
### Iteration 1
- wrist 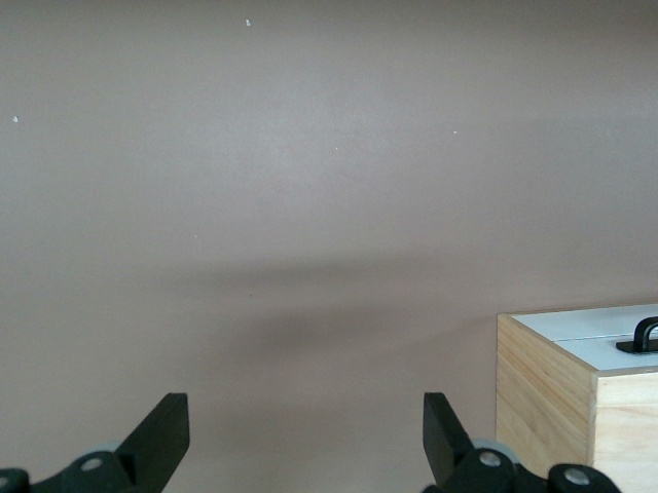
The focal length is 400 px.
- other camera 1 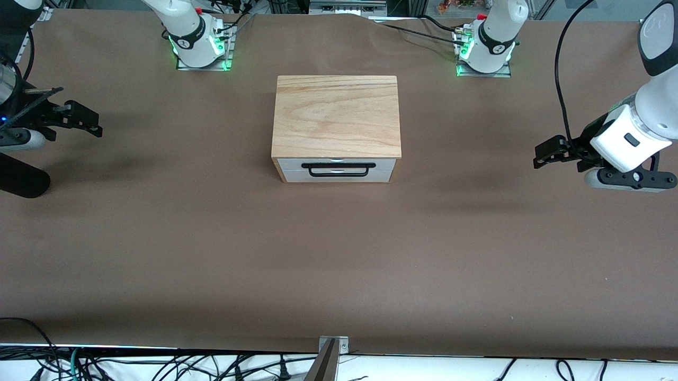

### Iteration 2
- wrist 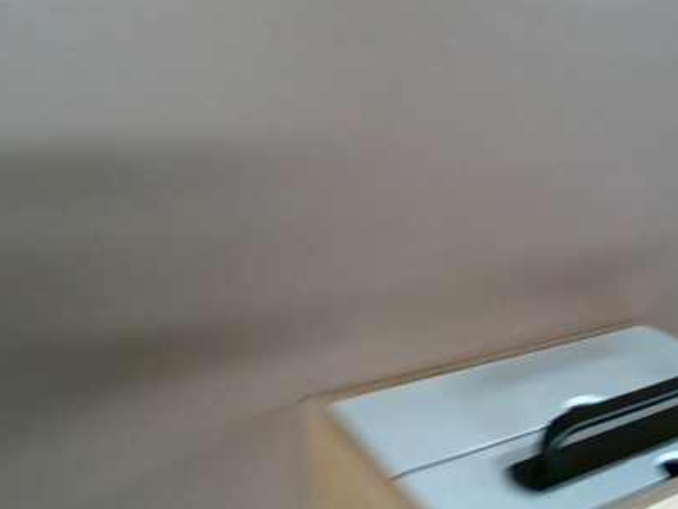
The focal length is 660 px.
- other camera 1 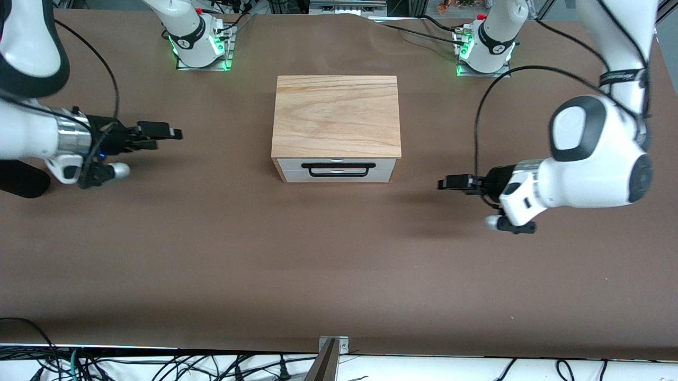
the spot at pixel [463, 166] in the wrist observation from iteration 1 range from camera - 21.6 inches
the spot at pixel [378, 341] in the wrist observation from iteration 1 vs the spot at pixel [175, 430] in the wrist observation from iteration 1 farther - the spot at pixel [378, 341] in the wrist observation from iteration 1
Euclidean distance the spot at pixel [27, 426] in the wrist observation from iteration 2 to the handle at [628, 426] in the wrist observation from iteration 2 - 14.1 inches
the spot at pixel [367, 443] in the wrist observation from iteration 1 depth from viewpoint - 23.8 inches
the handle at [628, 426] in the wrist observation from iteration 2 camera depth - 15.0 inches
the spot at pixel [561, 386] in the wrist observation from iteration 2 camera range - 18.6 inches
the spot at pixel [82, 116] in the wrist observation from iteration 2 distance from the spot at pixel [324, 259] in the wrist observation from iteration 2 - 6.5 inches
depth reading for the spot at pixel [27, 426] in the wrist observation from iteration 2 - 15.6 inches
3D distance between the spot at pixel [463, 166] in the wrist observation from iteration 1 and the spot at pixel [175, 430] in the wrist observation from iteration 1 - 19.9 inches
